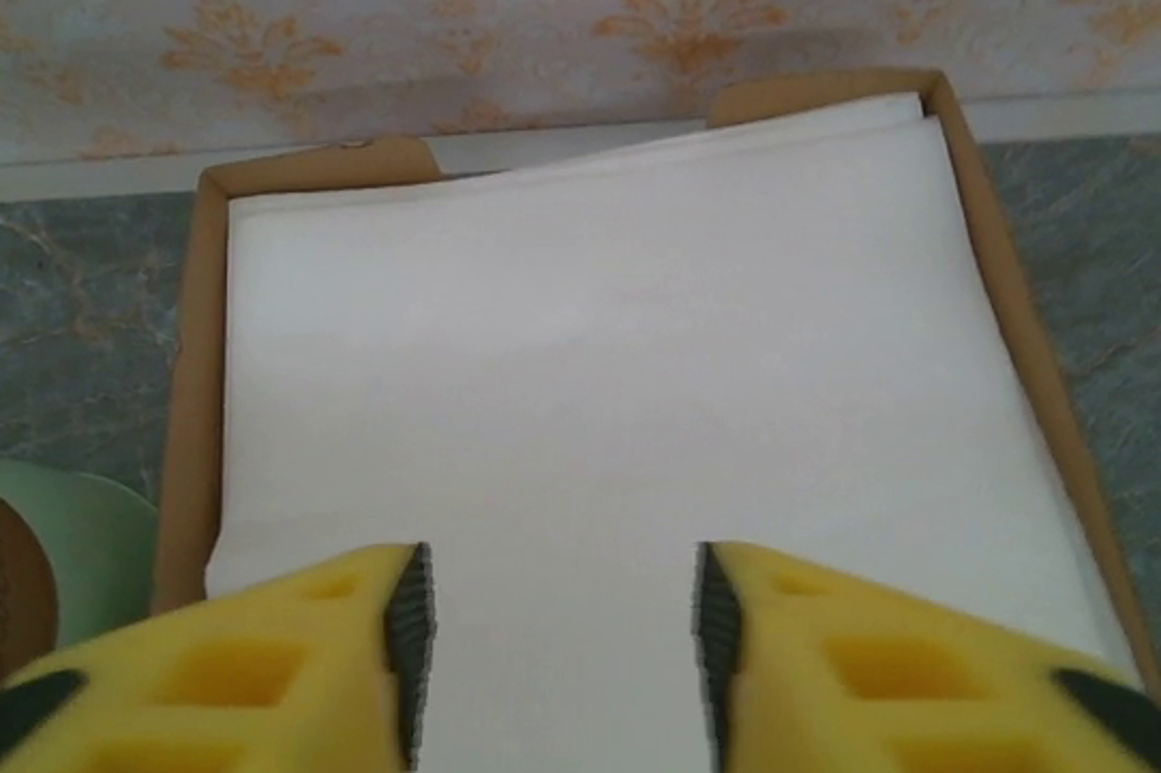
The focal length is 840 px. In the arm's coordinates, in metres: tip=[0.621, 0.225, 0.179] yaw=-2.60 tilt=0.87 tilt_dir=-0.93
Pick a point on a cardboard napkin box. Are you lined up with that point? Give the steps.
Cardboard napkin box: at (191, 382)
Spot straight below the gripper: (619, 609)
Offset right in the picture ≈ -0.111 m
Offset up in the picture ≈ 0.055 m
Picture right, in the arm's axes = (cos(yaw), sin(yaw)) = (cos(-2.60), sin(-2.60)) = (-0.857, -0.516)
Picture up, in the arm's axes = (-sin(yaw), cos(yaw)) = (0.516, -0.857)
Move = offset right × picture right + offset up × picture up = -0.111 × (-0.857, -0.516) + 0.055 × (0.516, -0.857) = (0.124, 0.010) m
Goal = tip + move = (0.621, 0.225) + (0.124, 0.010) = (0.745, 0.235) m
Distance to move = √(0.124² + 0.010²) = 0.124 m
Lined up (within 0.02 m)? 0.124 ≥ 0.02, so no
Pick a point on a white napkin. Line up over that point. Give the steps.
White napkin: at (596, 405)
Spot straight below the gripper: (619, 609)
Offset right in the picture ≈ -0.005 m
Offset up in the picture ≈ 0.048 m
Picture right, in the arm's axes = (cos(yaw), sin(yaw)) = (cos(-2.60), sin(-2.60)) = (-0.857, -0.516)
Picture up, in the arm's axes = (-sin(yaw), cos(yaw)) = (0.516, -0.857)
Move = offset right × picture right + offset up × picture up = -0.005 × (-0.857, -0.516) + 0.048 × (0.516, -0.857) = (0.029, -0.039) m
Goal = tip + move = (0.621, 0.225) + (0.029, -0.039) = (0.650, 0.186) m
Distance to move = √(0.029² + (-0.039)²) = 0.049 m
Lined up already (within 0.02 m)? 0.049 ≥ 0.02, so no
